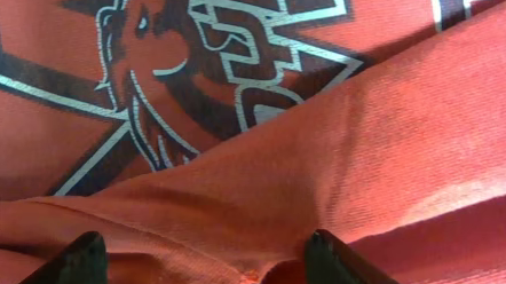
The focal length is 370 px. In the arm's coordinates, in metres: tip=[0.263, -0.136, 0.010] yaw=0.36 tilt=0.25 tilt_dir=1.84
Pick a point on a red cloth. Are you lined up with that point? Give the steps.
Red cloth: pixel (410, 118)
Spot straight below the gripper: (203, 241)
Error right in the picture ~ 0.053 m
Error up in the picture ~ 0.033 m
Picture right, in the arm's axes = (cos(yaw), sin(yaw)) = (cos(0.36), sin(0.36)) = (0.936, 0.352)
Picture up, in the arm's axes = (-sin(yaw), cos(yaw)) = (-0.352, 0.936)
Move = error right * picture right + error up * picture up = 0.053 * (0.936, 0.352) + 0.033 * (-0.352, 0.936) = (0.038, 0.050) m
Goal = tip + move = (0.263, -0.136) + (0.038, 0.050) = (0.301, -0.086) m
Distance to move = sqrt(0.038**2 + 0.050**2) = 0.063 m
Lined up (within 0.02 m)? 0.063 >= 0.02, so no
